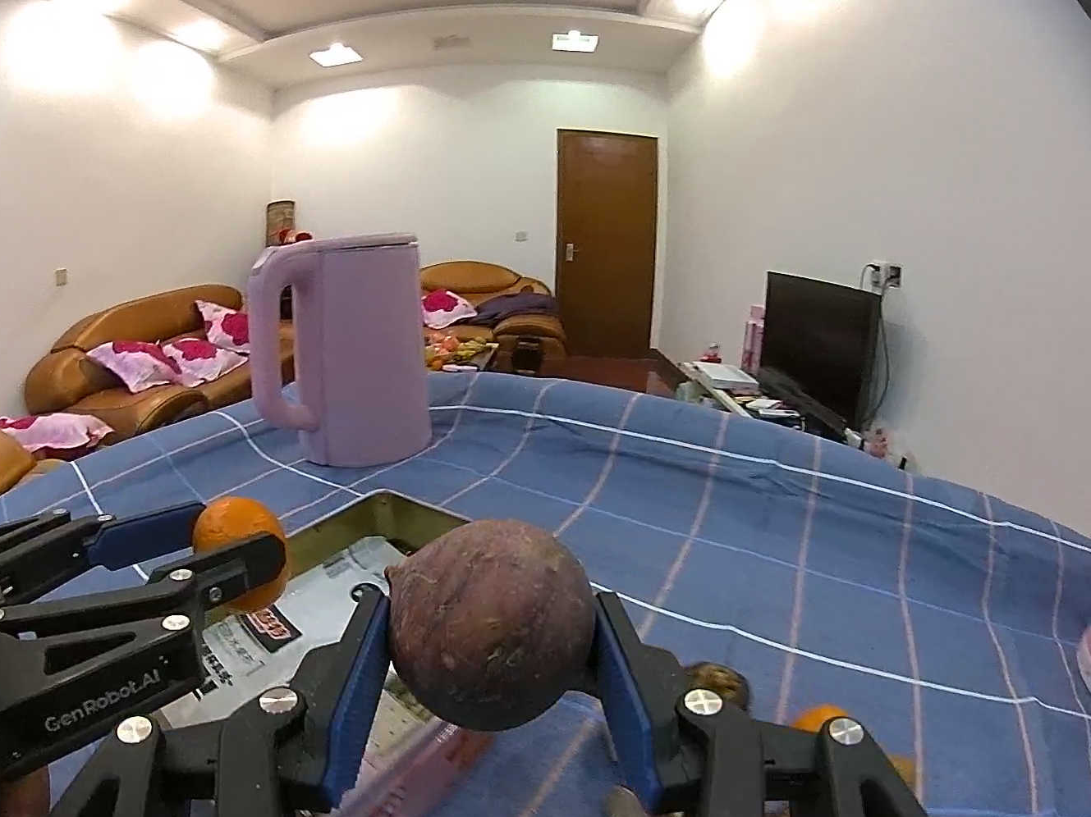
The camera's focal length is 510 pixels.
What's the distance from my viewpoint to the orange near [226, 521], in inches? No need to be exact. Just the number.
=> 7
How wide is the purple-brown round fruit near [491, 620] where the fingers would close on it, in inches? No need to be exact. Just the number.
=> 2
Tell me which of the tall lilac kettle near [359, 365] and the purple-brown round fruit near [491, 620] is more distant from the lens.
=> tall lilac kettle
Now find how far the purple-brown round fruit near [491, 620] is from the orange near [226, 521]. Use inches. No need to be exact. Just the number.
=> 5
